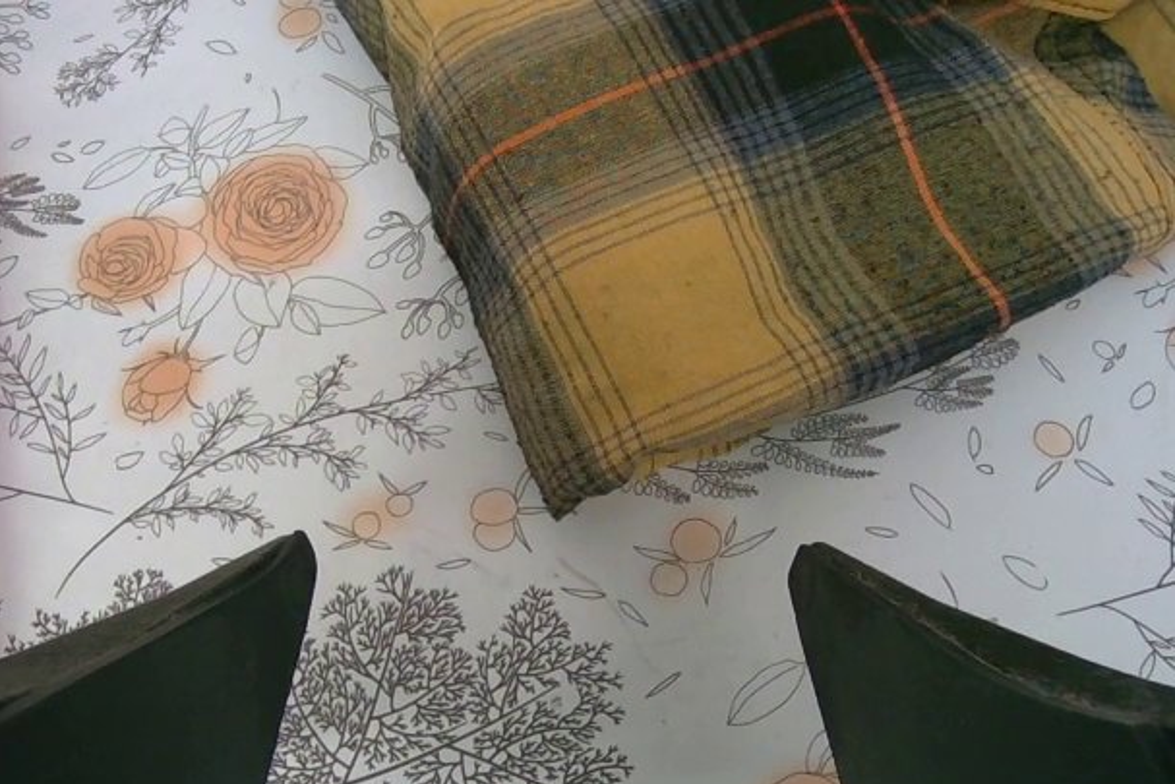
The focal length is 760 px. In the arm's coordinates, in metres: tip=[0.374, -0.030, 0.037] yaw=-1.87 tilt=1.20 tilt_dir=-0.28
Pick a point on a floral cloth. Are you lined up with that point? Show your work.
Floral cloth: pixel (552, 724)
Going straight down, the gripper lands at: (558, 583)
Error right in the image ≈ -0.002 m
Error up in the image ≈ -0.031 m
Image right, in the arm's axes = (cos(yaw), sin(yaw)) = (cos(-1.87), sin(-1.87)) = (-0.295, -0.956)
Image up, in the arm's axes = (-sin(yaw), cos(yaw)) = (0.956, -0.295)
Move = error right * image right + error up * image up = -0.002 * (-0.295, -0.956) + (-0.031) * (0.956, -0.295) = (-0.029, 0.011) m
Target = tip + move = (0.374, -0.030) + (-0.029, 0.011) = (0.345, -0.019) m
Length of the move = sqrt((-0.029)^2 + 0.011^2) = 0.031 m
Lined up (within 0.02 m)? 0.031 >= 0.02, so no
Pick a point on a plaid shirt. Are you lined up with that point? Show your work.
Plaid shirt: pixel (724, 213)
Going straight down, the gripper lands at: (558, 583)
Error right in the image ≈ 0.036 m
Error up in the image ≈ 0.072 m
Image right, in the arm's axes = (cos(yaw), sin(yaw)) = (cos(-1.87), sin(-1.87)) = (-0.295, -0.956)
Image up, in the arm's axes = (-sin(yaw), cos(yaw)) = (0.956, -0.295)
Move = error right * image right + error up * image up = 0.036 * (-0.295, -0.956) + 0.072 * (0.956, -0.295) = (0.058, -0.056) m
Target = tip + move = (0.374, -0.030) + (0.058, -0.056) = (0.432, -0.086) m
Length of the move = sqrt(0.058^2 + (-0.056)^2) = 0.081 m
Lined up (within 0.02 m)? 0.081 >= 0.02, so no
